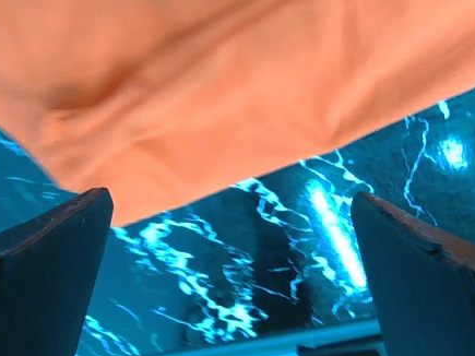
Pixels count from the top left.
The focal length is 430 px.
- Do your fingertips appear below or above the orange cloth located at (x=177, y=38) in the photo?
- below
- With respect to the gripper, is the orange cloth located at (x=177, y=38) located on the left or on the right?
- left
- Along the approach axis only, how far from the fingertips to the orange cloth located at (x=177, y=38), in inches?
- 3.9 in
